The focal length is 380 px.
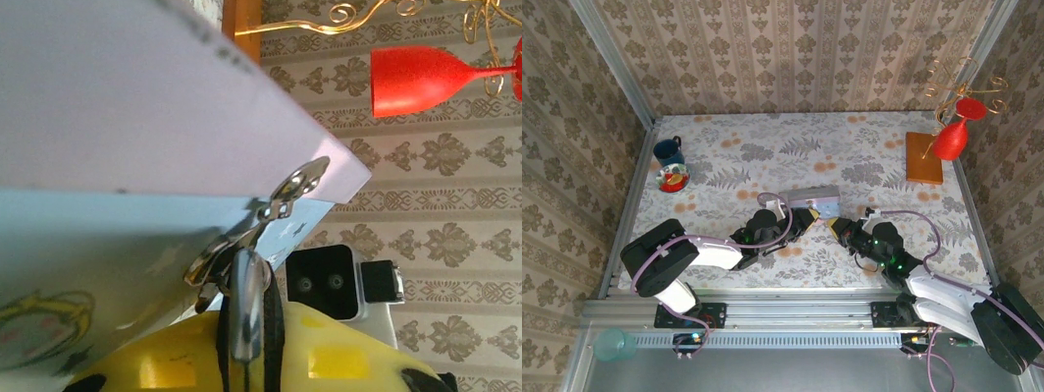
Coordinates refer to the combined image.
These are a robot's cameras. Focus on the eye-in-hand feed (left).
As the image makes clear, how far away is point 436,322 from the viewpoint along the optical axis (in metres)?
0.595

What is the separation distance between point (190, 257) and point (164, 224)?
0.056ft

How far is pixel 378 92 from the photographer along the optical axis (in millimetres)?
450

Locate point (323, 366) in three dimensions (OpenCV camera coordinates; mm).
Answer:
(12, 33, 75)

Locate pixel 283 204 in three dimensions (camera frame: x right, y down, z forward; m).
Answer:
(0.005, 0.002, 0.092)

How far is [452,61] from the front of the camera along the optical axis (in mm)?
440

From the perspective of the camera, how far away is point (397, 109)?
462mm

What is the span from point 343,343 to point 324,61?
65.3 cm

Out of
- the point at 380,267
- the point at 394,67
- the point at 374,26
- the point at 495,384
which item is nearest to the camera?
the point at 380,267

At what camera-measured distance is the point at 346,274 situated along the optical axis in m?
0.216

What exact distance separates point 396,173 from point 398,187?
0.069 feet

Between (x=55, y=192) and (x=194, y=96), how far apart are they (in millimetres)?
20

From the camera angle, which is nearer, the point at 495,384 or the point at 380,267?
the point at 380,267

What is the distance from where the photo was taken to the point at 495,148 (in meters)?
0.587

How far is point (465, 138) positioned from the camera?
23.57 inches

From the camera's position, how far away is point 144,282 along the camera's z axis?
0.234ft

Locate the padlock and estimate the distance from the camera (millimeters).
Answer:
(244, 345), 68 millimeters

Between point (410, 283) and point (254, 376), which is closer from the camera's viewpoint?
point (254, 376)
